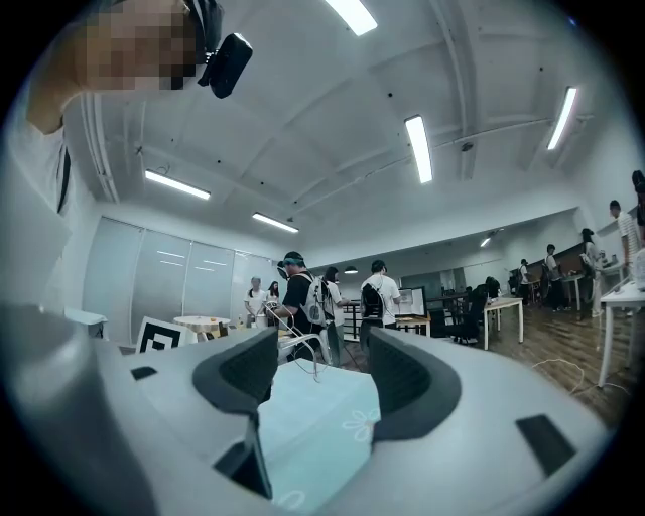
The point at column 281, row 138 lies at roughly 2.21 m from the camera.
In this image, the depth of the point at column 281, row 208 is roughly 4.05 m.
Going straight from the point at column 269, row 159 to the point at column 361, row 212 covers 2.62 m.
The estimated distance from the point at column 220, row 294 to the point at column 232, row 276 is 0.60 m.
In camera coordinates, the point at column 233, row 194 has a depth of 3.42 m.
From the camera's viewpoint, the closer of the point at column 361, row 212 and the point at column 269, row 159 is the point at column 269, row 159.
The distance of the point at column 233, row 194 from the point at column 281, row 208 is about 1.33 m.
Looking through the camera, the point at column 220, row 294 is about 3.54 m away.
